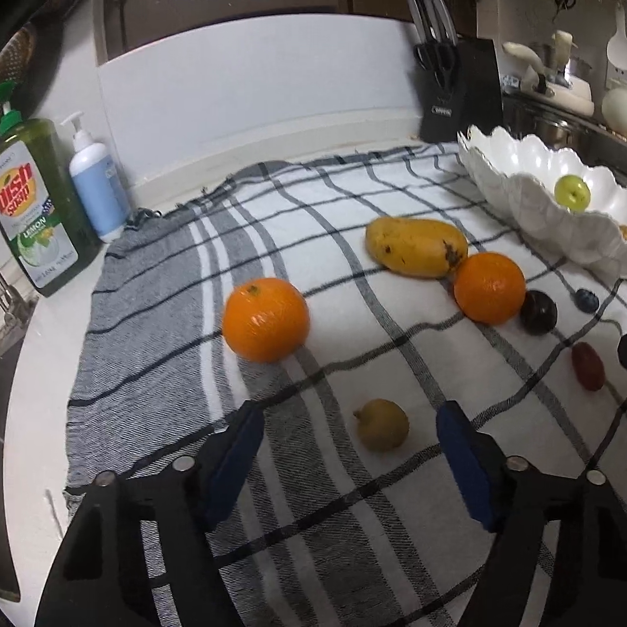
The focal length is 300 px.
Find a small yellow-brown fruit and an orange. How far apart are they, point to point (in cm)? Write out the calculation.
Small yellow-brown fruit: at (381, 423), depth ≈ 11.8 cm
Orange: at (265, 319), depth ≈ 13.9 cm
Offset across the image ≈ 6.9 cm
Depth offset = 13.9 − 11.8 = 2.1 cm
Straight-line distance = √(offset across the image² + depth offset²) = √(6.9² + 2.1²) = 7.2 cm
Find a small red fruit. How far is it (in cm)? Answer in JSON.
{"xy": [588, 364], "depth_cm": 13.0}
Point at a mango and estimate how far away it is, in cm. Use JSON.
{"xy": [415, 246], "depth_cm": 17.6}
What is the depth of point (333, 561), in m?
0.093
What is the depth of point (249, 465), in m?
0.089
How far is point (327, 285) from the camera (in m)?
0.199
